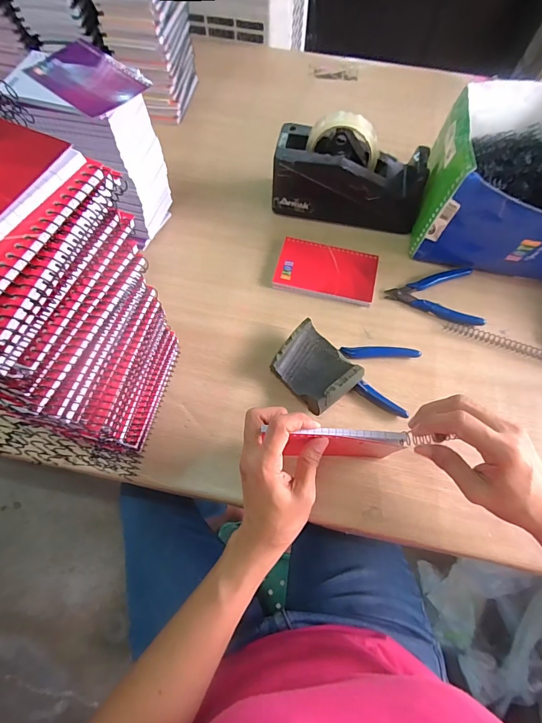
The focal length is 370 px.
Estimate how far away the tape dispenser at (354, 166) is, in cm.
48.9
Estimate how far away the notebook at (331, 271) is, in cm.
48.2
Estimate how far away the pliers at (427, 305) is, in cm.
46.9
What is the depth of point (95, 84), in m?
0.386
